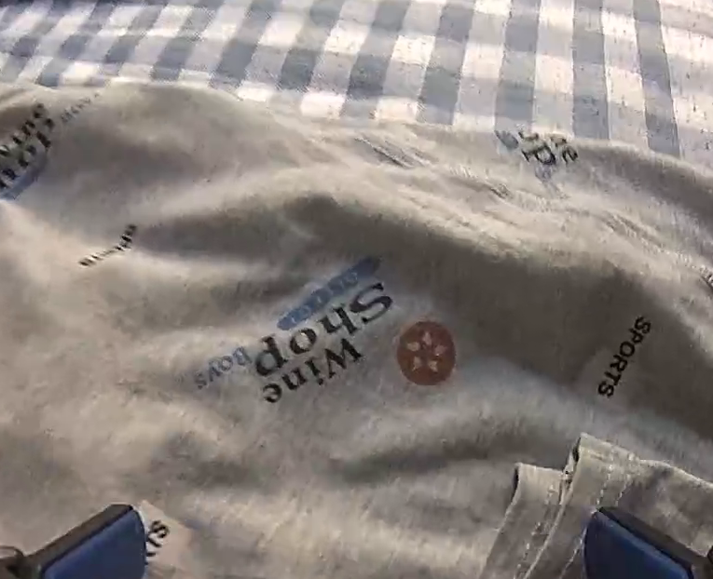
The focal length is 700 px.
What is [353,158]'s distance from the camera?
0.22 metres

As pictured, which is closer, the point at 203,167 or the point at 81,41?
the point at 203,167

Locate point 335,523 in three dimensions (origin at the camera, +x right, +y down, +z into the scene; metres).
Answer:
(-0.005, 0.061, 0.173)

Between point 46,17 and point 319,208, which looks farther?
point 46,17

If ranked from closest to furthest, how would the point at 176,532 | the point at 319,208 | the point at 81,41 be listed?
1. the point at 176,532
2. the point at 319,208
3. the point at 81,41

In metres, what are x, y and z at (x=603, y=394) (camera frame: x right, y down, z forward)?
(0.070, 0.029, 0.187)

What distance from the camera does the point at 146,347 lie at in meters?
0.19

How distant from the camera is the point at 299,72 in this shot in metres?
0.28

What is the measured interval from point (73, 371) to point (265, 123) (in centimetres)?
10.4

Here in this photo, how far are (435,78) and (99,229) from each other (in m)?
0.15

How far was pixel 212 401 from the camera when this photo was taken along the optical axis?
18.8 cm

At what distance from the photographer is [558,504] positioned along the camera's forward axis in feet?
0.53

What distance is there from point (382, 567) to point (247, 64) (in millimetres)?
217

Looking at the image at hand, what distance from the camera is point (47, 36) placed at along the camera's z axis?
1.044 ft

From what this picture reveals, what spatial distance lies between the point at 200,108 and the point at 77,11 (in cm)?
16.2

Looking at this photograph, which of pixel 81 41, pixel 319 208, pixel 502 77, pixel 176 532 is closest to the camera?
pixel 176 532

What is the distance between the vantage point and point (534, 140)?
231mm

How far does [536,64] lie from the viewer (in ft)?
0.92

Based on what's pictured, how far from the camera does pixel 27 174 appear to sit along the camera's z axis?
228 millimetres

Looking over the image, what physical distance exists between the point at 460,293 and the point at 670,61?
18.2cm

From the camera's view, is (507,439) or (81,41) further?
(81,41)

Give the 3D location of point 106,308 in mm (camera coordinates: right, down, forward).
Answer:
(-74, 5, 197)
